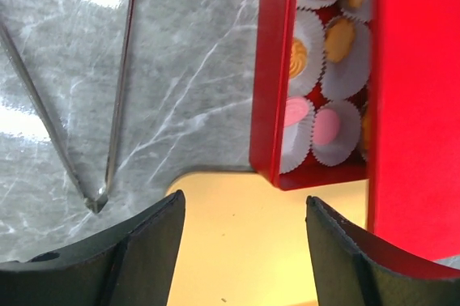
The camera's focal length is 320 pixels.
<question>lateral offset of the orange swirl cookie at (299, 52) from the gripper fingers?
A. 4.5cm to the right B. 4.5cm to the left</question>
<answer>A. 4.5cm to the right</answer>
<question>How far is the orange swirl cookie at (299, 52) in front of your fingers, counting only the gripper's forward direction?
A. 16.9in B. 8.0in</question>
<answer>B. 8.0in</answer>
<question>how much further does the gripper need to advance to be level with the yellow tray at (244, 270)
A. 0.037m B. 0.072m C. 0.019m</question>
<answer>B. 0.072m</answer>
